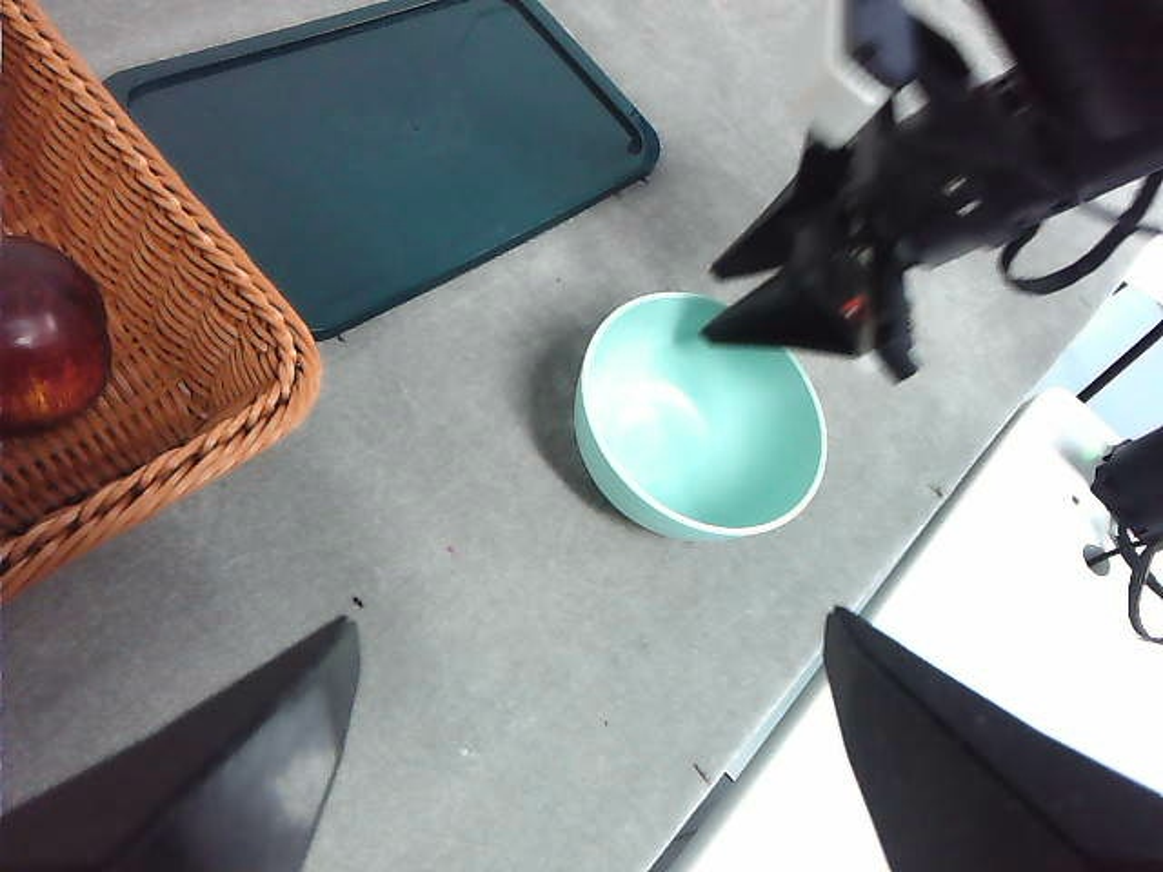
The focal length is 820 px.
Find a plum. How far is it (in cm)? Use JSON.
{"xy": [48, 331], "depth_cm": 27.0}
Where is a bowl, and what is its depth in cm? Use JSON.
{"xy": [700, 418], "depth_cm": 43.0}
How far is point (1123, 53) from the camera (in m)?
0.243
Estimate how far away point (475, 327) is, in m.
0.405
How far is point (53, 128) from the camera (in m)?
0.324
